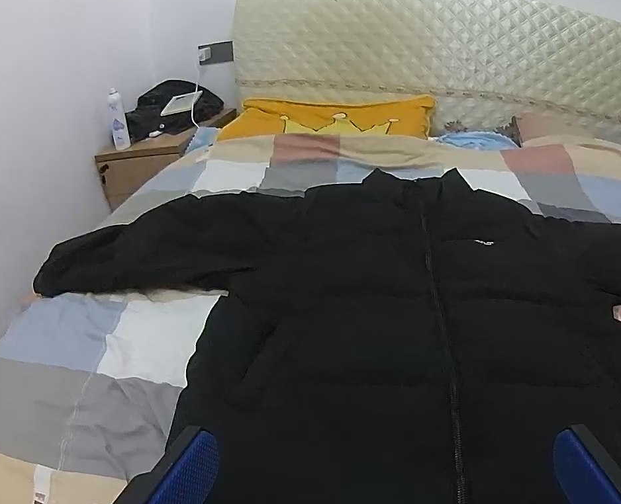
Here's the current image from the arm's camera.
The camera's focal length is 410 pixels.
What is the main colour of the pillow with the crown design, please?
Yellow-orange

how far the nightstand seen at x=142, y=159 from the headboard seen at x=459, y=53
Around 44.0 inches.

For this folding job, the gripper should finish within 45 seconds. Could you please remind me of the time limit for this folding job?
The time limit is 45 seconds.

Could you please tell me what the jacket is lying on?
A bed with a checked cover

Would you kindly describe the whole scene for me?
A black padded jacket with a front zip is spread out on a bed with a multicoloured checked cover. Behind it are an orange pillow with a crown design and a quilted cream headboard. To the left, a wooden nightstand holds a white bottle and a dark bundle, and two blue gripper tips show at the bottom of the view.

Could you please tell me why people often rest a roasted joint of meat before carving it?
Resting helps the meat hold on to its juices when it is cut.

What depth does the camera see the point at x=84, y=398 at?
Around 18.5 inches.

